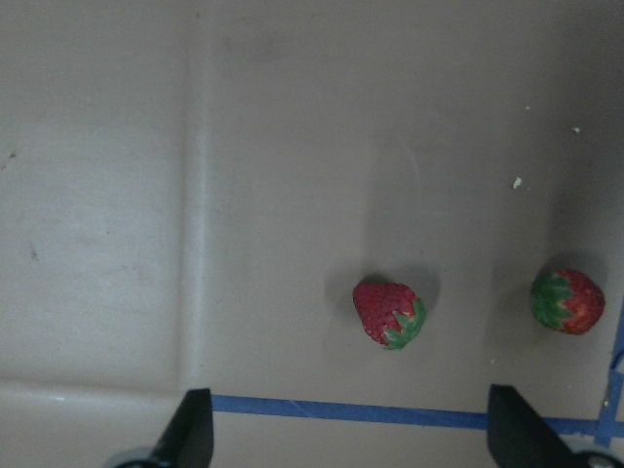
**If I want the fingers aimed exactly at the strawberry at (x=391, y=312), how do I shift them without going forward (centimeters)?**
Right 2.4 centimeters, up 1.6 centimeters

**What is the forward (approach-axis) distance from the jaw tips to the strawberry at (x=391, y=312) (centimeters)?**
5.6 centimeters

